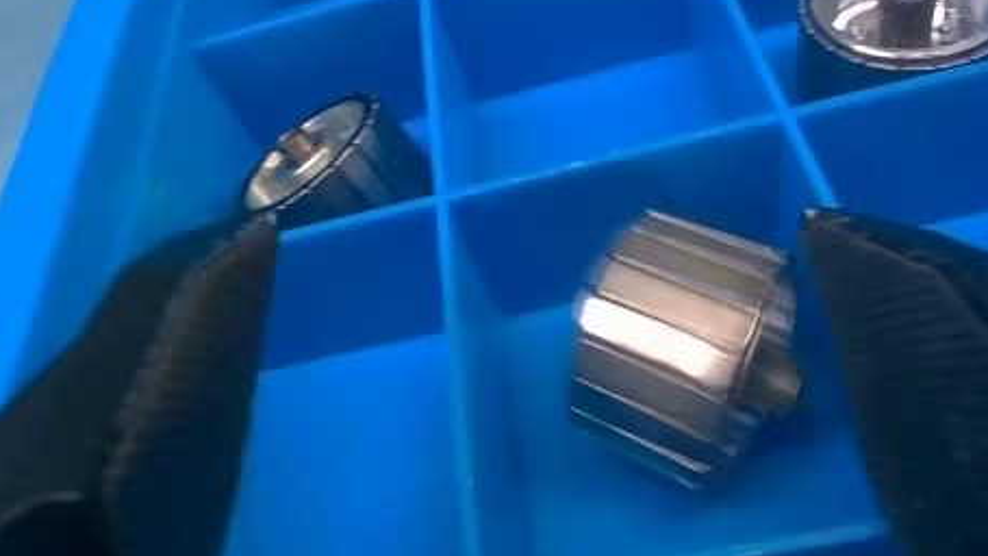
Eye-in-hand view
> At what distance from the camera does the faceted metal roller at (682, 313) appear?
11.3 centimeters
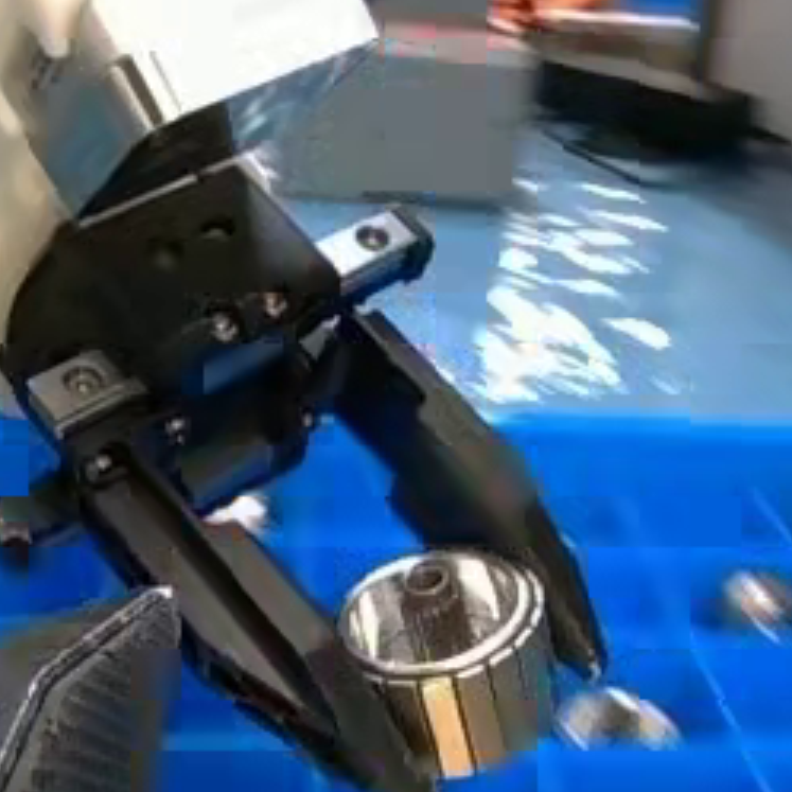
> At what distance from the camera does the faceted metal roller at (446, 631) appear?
19.6 centimeters
